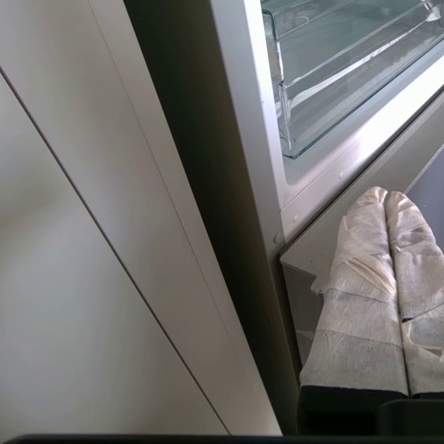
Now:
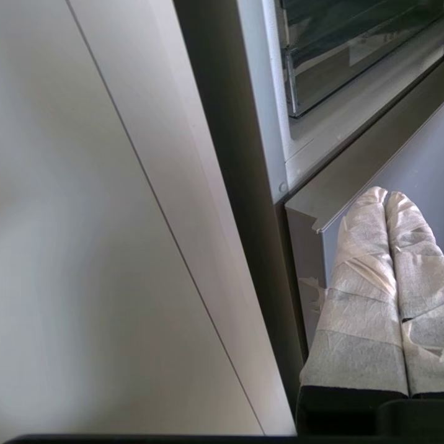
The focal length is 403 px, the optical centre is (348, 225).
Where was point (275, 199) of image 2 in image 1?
[269, 253]
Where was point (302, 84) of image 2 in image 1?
[298, 117]
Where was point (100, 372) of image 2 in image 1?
out of view
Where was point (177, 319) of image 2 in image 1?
[155, 395]
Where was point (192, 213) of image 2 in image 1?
[170, 280]
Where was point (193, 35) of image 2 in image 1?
[166, 76]
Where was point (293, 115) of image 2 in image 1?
[288, 154]
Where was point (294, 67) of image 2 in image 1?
[289, 99]
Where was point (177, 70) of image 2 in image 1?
[145, 123]
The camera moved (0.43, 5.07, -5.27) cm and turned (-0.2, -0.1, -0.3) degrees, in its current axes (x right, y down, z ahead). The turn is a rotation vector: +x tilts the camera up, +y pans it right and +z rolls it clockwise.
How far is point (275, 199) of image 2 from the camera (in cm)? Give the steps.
Match in image 1: (269, 253)
Lens distortion: small
With the camera's turn undone = (269, 253) rotated by (0.2, 0.1, 0.3) degrees = (270, 251)
Disparity in y = 251 − 199 = 52 px
Pixels from centre = 251 − 225 = 26 px
Depth = (focal length × move down − pixels from centre × move ahead) ÷ disparity = (403 × 5.07 − 26 × (-5.27)) ÷ 52 = (2043.21 − (-137.02)) ÷ 52 = 2180.23 ÷ 52 = 41.9 cm
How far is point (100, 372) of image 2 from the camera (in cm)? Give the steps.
Match in image 1: out of view, so can't triangulate
Estimated depth ≈ 33.4 cm
